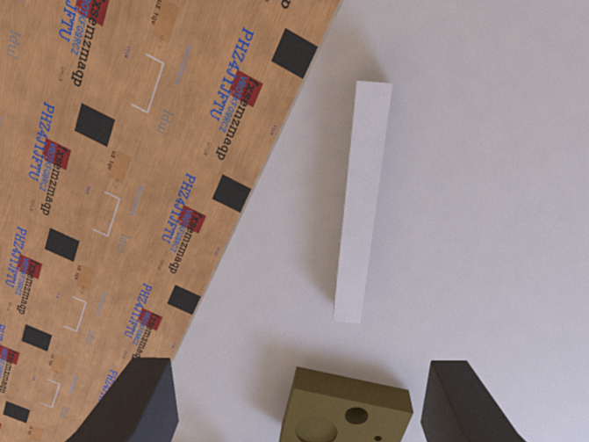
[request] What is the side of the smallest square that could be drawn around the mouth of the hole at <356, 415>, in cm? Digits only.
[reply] 1.9
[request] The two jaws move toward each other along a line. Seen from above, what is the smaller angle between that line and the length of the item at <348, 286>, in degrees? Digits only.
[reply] 88
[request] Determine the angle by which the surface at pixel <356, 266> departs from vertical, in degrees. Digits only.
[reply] 90
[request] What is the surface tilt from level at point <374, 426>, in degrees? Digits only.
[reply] 0
